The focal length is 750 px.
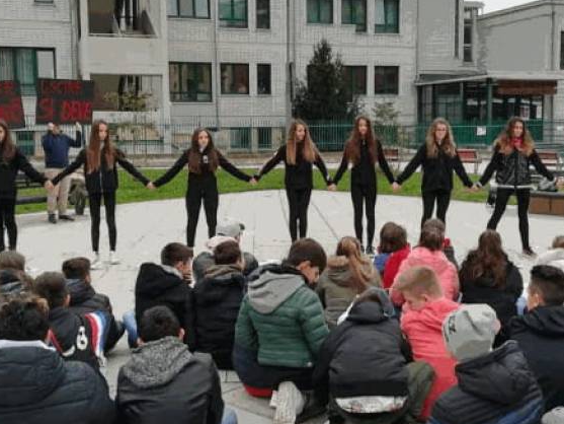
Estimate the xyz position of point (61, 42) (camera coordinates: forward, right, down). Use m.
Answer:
(36.58, -10.64, -8.18)

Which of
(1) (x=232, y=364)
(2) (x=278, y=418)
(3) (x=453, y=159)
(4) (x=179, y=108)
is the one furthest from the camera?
(4) (x=179, y=108)

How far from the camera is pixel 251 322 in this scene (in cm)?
563

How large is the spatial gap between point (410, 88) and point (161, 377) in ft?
138

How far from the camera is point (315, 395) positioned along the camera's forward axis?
5.25 metres

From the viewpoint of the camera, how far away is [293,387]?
5.39m

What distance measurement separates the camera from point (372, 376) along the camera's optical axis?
4694 millimetres

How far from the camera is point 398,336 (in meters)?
4.91

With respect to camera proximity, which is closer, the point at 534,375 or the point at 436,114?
the point at 534,375

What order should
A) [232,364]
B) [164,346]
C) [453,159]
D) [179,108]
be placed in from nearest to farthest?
[164,346]
[232,364]
[453,159]
[179,108]

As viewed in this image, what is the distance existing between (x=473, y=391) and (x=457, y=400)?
0.10 metres

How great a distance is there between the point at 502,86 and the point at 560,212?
27.8 meters

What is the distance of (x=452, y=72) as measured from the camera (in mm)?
45349

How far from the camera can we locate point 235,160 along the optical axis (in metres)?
34.9

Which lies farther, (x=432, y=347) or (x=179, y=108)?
(x=179, y=108)

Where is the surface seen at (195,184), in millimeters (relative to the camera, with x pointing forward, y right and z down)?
(10907, -1241, -402)

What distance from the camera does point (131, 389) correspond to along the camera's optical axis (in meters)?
4.14

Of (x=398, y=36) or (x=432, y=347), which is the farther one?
(x=398, y=36)

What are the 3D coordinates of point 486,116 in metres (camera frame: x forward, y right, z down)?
(42.89, 11.76, -5.50)

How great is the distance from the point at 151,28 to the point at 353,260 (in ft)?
112

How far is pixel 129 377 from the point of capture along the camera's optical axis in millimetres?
4185

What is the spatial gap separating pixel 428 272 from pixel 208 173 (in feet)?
20.1

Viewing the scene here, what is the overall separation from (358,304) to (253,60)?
123ft
